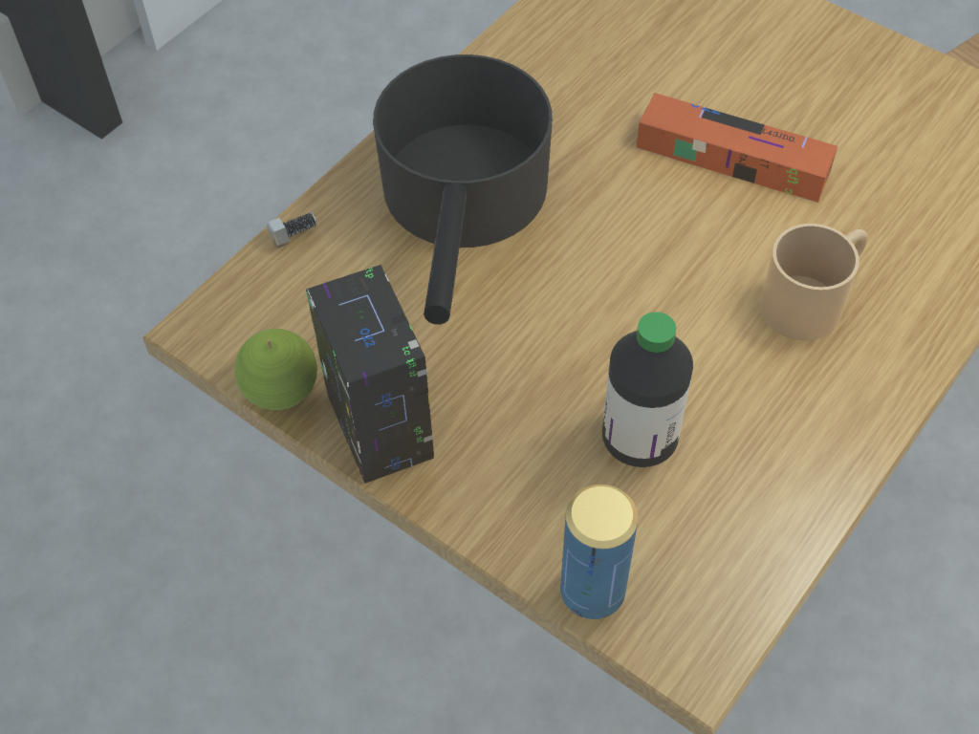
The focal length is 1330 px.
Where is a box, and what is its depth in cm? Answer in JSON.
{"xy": [373, 372], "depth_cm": 102.3}
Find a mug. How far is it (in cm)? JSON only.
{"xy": [813, 267], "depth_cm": 124.9}
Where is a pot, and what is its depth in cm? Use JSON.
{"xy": [462, 141], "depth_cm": 136.7}
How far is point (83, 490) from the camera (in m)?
2.170
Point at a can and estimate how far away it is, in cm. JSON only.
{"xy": [598, 550], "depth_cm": 96.8}
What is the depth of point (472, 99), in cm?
135.3
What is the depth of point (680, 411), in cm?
109.9
